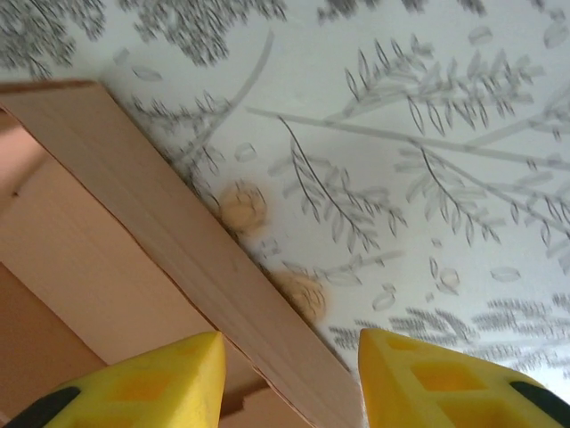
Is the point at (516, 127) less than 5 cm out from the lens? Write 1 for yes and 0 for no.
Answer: 0
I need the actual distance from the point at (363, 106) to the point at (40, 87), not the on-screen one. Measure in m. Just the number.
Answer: 0.087
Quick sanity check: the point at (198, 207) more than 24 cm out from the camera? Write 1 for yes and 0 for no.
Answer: 0
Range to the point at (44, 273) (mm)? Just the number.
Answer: 147
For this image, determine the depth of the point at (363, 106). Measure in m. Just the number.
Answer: 0.099
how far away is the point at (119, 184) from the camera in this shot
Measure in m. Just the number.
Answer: 0.094
